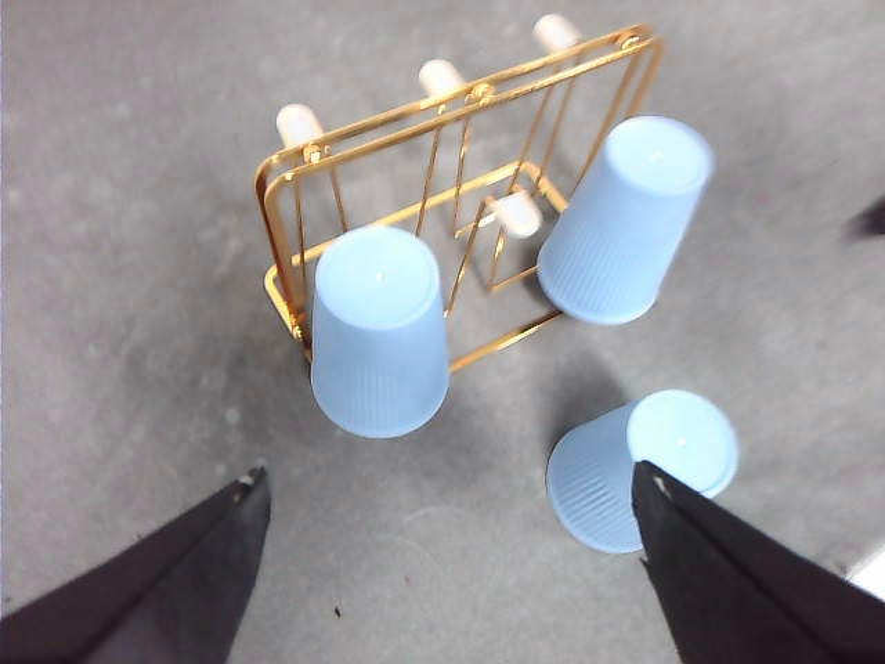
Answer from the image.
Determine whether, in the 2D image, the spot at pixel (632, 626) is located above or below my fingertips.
below
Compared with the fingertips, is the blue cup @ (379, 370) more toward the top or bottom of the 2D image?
top
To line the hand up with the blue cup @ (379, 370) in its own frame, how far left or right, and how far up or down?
left: 3.6 cm, down: 5.1 cm
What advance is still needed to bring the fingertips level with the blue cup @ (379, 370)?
16.9 cm
